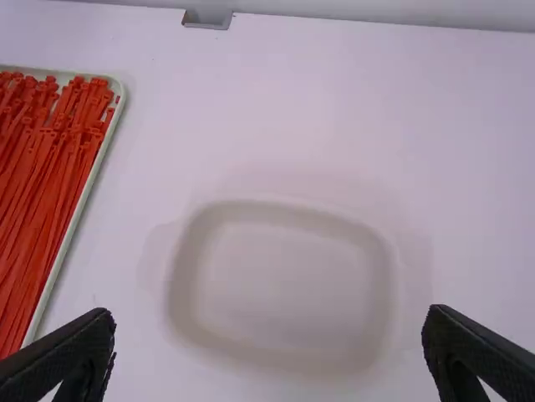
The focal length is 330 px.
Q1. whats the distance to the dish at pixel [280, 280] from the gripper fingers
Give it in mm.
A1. 206 mm

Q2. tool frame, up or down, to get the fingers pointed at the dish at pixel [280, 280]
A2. down

